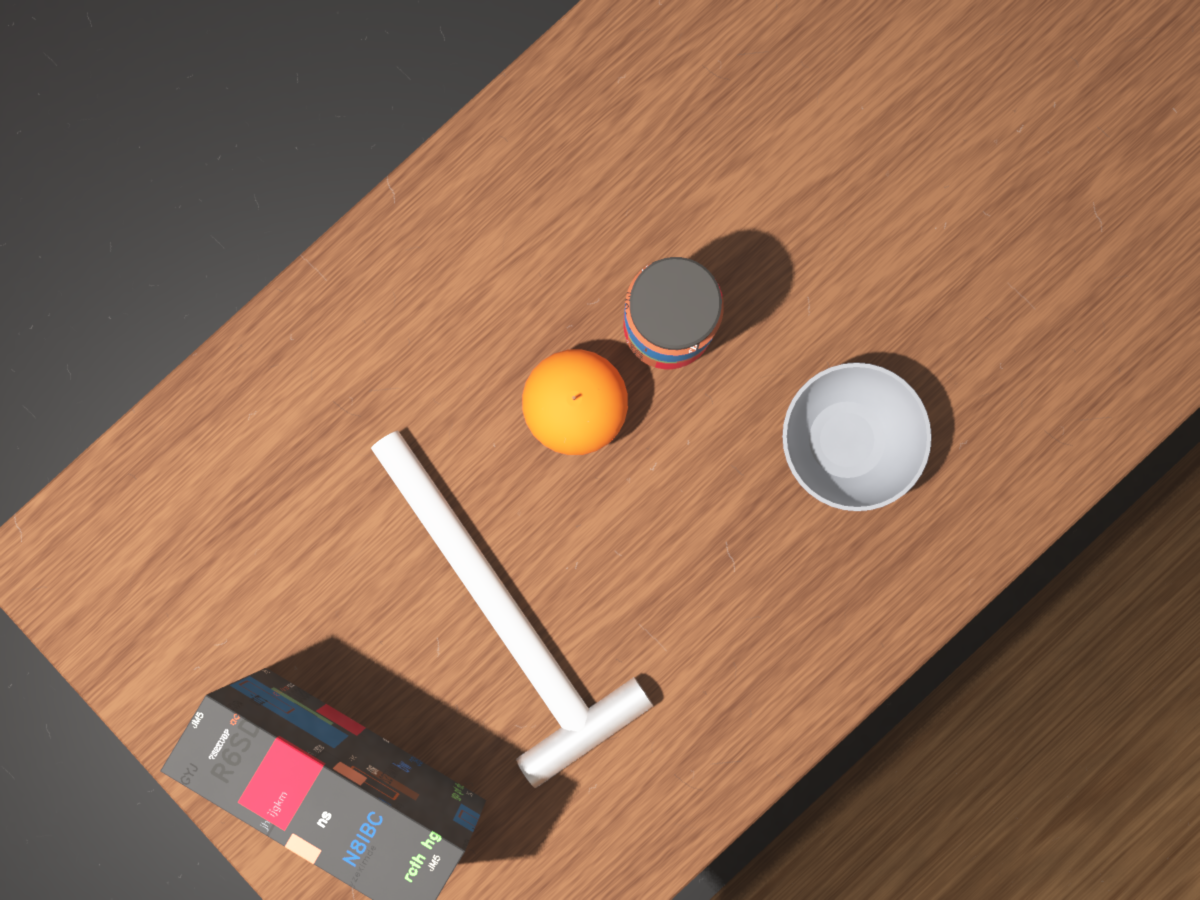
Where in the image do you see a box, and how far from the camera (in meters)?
(326, 788), 0.955 meters

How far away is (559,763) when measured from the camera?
3.609 ft

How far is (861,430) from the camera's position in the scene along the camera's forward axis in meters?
1.131

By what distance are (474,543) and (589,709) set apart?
0.155 metres

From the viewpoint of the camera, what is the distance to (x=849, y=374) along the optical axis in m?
1.107

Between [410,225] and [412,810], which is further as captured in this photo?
[410,225]

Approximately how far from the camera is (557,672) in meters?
1.106

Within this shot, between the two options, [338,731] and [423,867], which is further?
[338,731]

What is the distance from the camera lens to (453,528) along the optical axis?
1109 millimetres

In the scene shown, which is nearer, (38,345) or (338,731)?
(338,731)

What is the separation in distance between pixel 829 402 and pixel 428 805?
0.431 m

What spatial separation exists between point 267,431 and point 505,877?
1.295 feet

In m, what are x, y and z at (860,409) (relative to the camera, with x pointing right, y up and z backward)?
(0.204, 0.032, -1.131)

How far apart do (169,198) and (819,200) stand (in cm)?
115.2

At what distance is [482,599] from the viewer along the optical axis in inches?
43.57

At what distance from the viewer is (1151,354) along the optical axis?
1137mm

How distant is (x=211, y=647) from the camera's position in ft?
3.706

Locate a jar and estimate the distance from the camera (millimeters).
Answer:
[672, 312], 1012 millimeters

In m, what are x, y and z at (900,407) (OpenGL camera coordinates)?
(0.232, 0.033, -1.113)
